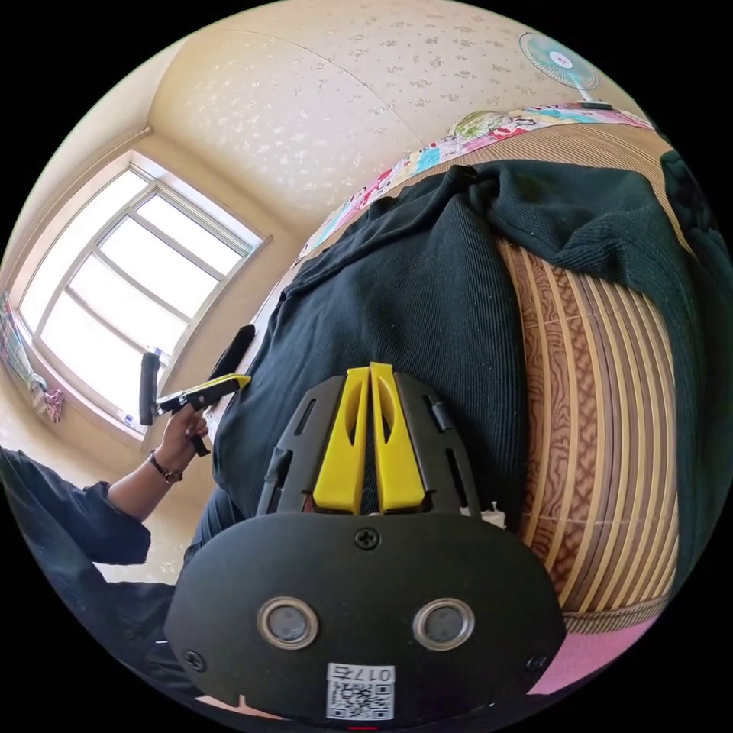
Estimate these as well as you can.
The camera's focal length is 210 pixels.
> At what distance from the camera does the spot at (x=256, y=202) appear in feet? Just the number.
5.2
> Compute the depth of the spot at (x=201, y=256) in camera coordinates. In feet, please. Just the number.
4.9
> Could you work out the distance between the spot at (x=223, y=372) and the spot at (x=233, y=263) in feet? Just the number.
5.4
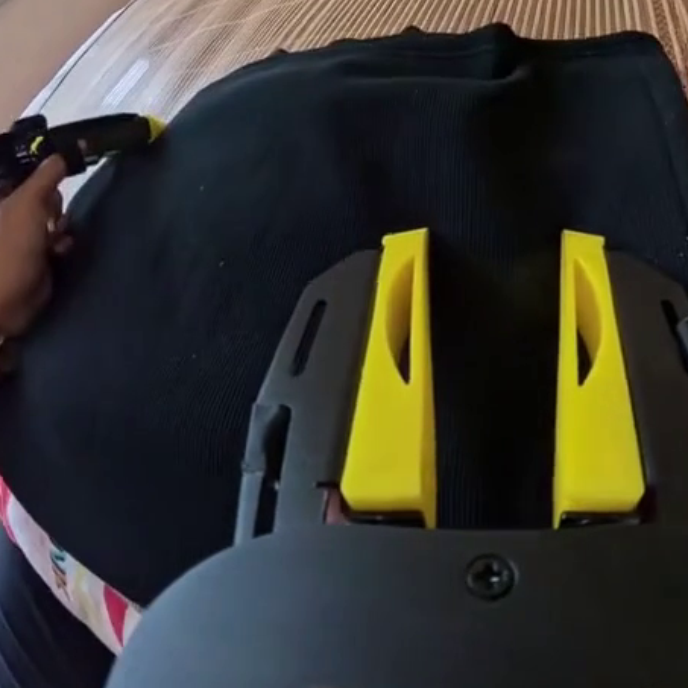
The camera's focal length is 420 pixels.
> At what distance from the camera does the spot at (x=460, y=0) appear in feet? Just the number.
1.0
> Compute the depth of the spot at (x=161, y=87) in camera coordinates. In feet, please. Just the number.
1.6
> Could you work out the distance between the spot at (x=524, y=11) and the spot at (x=679, y=59) in feet? Just the number.
0.5
